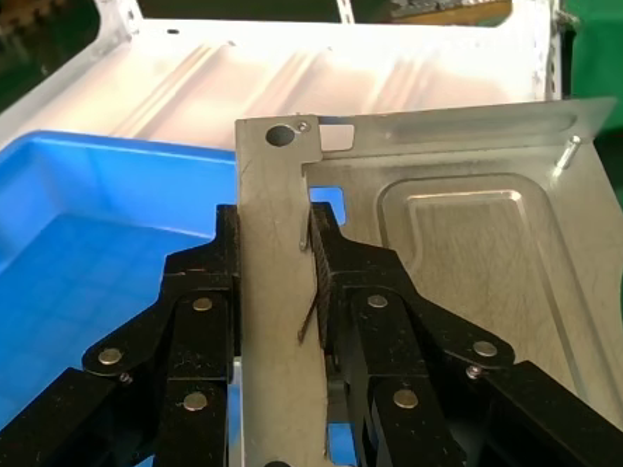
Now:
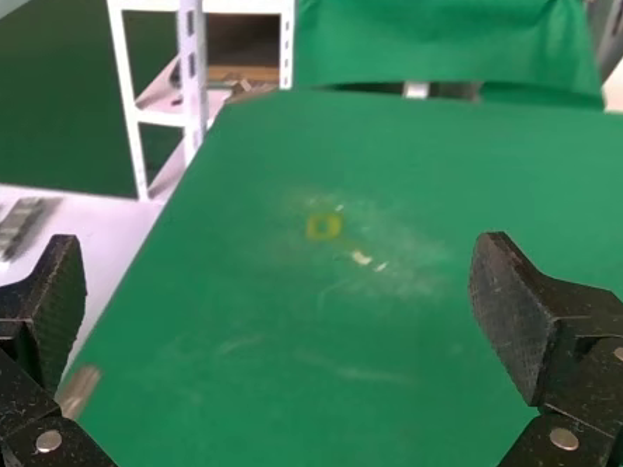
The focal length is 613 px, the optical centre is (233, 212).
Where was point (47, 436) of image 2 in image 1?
on the gripper
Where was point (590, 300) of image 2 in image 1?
on the gripper
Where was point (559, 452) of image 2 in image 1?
on the gripper
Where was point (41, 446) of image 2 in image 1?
on the gripper
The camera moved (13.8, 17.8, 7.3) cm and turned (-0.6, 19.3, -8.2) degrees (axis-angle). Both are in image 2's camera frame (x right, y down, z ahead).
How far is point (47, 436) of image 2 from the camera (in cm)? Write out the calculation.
In image 1: it moves with the camera, so can't triangulate
Depth by eye ≈ 8.7 cm
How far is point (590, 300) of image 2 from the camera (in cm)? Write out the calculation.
In image 1: it moves with the camera, so can't triangulate
Depth by eye ≈ 12.1 cm
